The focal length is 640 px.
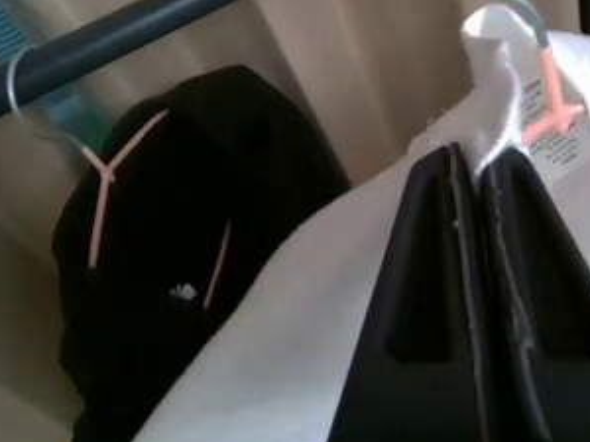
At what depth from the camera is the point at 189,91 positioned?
0.53m

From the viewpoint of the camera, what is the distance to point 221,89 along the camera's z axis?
56.3 cm

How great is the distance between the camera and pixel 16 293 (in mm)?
733

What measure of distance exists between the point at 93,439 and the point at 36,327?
40.4cm

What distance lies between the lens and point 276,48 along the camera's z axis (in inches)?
25.95

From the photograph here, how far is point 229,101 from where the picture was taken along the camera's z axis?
0.56 m

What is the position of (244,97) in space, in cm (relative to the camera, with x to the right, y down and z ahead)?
(-4.2, -11.1, 58.5)

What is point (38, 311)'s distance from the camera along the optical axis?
756mm

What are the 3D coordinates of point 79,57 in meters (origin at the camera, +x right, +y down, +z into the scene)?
(-0.116, -0.091, 0.380)

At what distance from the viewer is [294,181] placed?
0.58 m

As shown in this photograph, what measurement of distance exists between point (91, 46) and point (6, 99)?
52 mm

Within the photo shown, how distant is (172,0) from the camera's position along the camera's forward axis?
0.39 m

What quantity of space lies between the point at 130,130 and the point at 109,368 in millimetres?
170

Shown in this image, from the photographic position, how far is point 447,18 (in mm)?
701

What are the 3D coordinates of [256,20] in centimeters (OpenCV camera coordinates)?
(-3.5, -19.6, 63.3)

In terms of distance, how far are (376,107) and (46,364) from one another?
0.48 m
